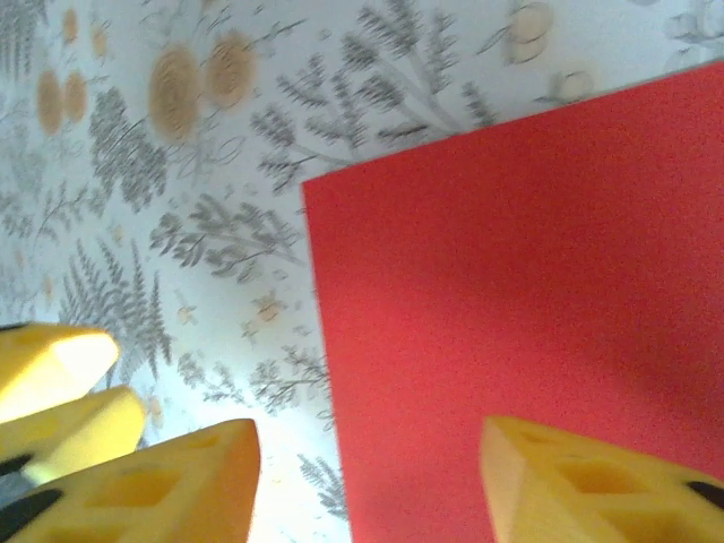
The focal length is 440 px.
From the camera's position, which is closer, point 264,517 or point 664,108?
point 664,108

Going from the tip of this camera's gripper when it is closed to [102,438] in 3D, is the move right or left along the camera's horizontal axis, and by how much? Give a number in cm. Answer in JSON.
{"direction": "left", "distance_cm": 8.3}

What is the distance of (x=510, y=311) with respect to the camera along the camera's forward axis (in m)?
0.120

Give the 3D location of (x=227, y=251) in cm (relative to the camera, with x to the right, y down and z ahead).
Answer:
(-6.0, -0.8, 19.2)

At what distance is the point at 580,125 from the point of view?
0.105 m

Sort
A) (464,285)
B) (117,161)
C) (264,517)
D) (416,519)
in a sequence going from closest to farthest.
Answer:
(464,285) < (416,519) < (264,517) < (117,161)

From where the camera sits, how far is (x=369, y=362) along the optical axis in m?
0.152

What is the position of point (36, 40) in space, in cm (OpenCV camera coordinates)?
(-21.5, -15.1, 28.6)

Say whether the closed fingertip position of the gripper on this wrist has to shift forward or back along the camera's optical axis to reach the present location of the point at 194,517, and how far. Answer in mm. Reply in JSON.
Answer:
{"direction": "back", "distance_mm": 33}

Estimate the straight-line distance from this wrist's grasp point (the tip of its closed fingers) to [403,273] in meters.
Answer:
0.059

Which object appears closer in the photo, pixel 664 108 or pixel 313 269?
pixel 664 108

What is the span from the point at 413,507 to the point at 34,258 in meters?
0.342

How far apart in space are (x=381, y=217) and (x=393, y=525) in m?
0.107

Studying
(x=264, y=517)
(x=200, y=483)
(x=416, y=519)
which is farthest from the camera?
(x=264, y=517)

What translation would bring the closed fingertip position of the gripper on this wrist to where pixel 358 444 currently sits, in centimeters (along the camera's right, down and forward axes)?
(-0.4, 2.7, 6.7)

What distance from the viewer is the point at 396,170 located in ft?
0.450

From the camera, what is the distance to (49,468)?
11.9 centimetres

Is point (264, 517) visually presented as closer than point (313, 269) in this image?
No

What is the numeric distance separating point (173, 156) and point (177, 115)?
0.019 m

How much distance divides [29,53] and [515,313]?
14.05 inches

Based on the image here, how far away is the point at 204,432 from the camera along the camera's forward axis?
83mm

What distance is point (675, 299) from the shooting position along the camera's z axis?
9.7 centimetres

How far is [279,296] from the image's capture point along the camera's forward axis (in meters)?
0.176

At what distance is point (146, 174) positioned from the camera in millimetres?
225

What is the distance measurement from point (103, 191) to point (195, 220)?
0.305 feet

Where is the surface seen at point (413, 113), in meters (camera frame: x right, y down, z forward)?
(0.014, -0.047, 0.132)
